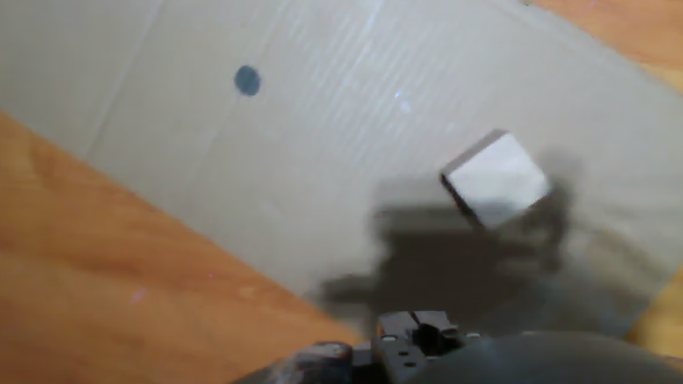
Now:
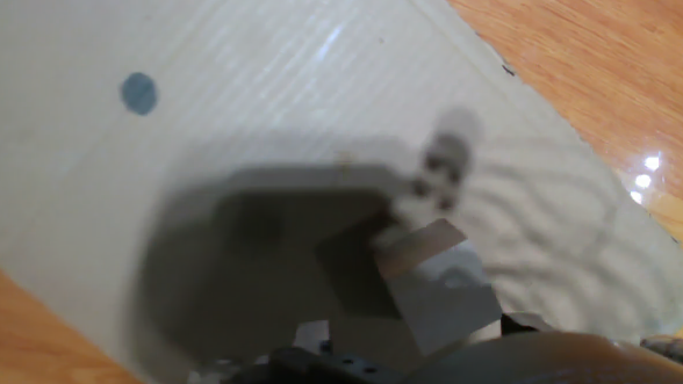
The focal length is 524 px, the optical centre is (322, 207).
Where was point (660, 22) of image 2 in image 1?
out of view
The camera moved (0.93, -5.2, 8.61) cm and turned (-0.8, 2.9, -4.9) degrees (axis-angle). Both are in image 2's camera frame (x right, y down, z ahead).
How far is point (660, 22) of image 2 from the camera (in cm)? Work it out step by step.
Match in image 1: out of view, so can't triangulate
Depth by eye: about 31.3 cm
